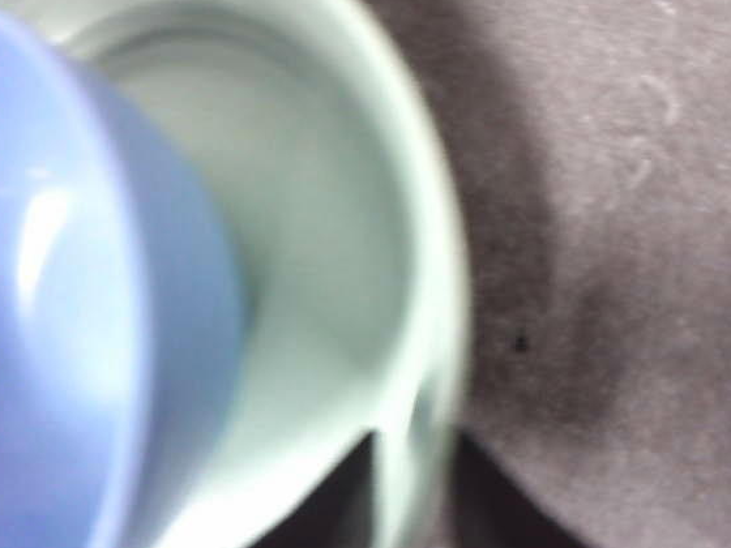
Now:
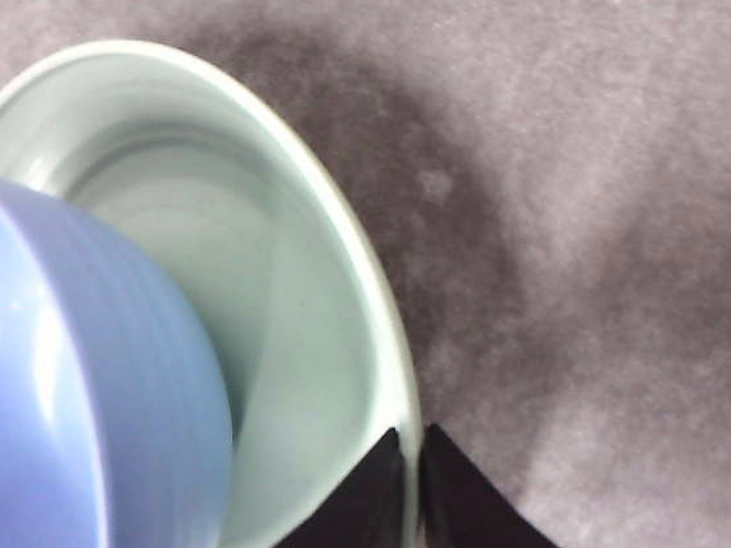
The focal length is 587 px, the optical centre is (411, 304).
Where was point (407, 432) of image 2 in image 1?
moved
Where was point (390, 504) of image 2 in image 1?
on the gripper
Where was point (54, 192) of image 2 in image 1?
out of view
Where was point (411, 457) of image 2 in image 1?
moved
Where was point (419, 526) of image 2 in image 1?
on the gripper
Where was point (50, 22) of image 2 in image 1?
out of view
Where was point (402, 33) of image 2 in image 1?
out of view
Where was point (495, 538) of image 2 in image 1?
on the gripper
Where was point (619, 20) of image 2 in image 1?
out of view
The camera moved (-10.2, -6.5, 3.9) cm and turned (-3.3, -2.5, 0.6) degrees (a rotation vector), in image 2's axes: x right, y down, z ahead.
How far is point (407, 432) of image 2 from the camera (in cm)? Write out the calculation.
Same point in image 1: it moved, so can't triangulate
Depth by eye ≈ 11.0 cm
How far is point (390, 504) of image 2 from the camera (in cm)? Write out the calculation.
Same point in image 1: it moves with the camera, so can't triangulate
Depth by eye ≈ 9.5 cm
